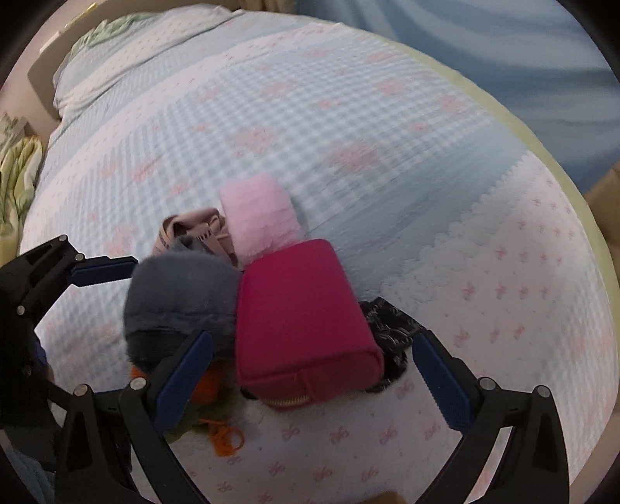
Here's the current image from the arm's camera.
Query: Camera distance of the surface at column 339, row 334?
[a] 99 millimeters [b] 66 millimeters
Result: a
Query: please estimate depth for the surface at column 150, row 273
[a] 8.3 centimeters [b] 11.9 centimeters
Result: b
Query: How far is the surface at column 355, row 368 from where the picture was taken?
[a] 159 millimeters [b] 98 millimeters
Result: b
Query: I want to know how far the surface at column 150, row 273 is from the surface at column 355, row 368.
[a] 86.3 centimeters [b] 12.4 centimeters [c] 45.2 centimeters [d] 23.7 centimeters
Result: b
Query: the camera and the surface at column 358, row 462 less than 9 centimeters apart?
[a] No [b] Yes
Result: a
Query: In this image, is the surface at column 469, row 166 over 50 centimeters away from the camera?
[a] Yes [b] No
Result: b
